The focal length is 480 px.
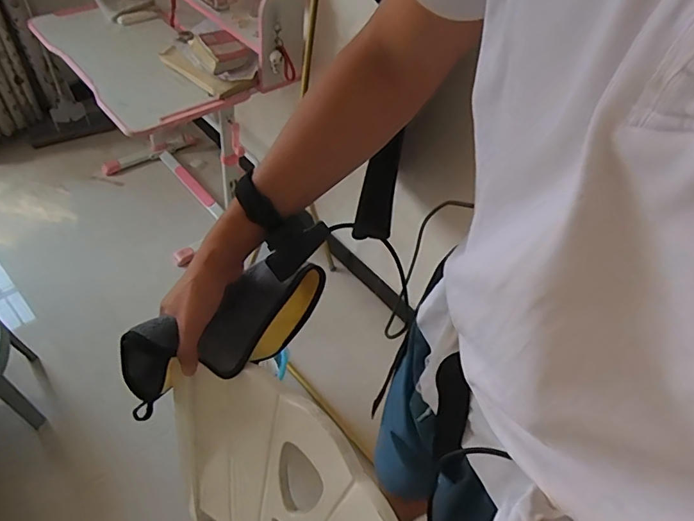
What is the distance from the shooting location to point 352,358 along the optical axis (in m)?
1.925

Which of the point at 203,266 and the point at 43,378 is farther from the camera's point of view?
the point at 43,378

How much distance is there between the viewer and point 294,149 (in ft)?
1.393

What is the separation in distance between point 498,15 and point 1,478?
60.76 inches

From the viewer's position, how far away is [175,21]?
64.88 inches

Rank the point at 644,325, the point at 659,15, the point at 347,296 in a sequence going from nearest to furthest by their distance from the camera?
the point at 659,15 < the point at 644,325 < the point at 347,296

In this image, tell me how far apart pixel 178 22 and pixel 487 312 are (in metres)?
1.724

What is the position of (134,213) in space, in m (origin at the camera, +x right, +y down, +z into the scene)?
(-0.994, -0.221, 2.197)

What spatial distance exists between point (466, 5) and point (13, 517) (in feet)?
5.043

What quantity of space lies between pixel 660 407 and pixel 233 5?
5.333 feet

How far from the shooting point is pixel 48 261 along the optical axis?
195.3 cm

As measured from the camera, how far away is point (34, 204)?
1.863m

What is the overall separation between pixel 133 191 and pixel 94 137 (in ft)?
1.270

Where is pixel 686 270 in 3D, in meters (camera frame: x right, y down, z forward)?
(0.132, 0.004, 0.197)

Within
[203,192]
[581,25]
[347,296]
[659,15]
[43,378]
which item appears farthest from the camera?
[203,192]

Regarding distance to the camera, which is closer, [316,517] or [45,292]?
[316,517]

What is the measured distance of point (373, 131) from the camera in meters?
0.418

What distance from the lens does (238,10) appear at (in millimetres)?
1521

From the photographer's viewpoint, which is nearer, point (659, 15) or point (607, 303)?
point (659, 15)

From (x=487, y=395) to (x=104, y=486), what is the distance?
145.5cm

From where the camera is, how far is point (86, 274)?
2.147m

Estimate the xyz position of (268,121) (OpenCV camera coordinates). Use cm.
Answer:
(-28.7, -50.2, 172.9)

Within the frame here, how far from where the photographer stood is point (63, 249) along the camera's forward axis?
1.978 m
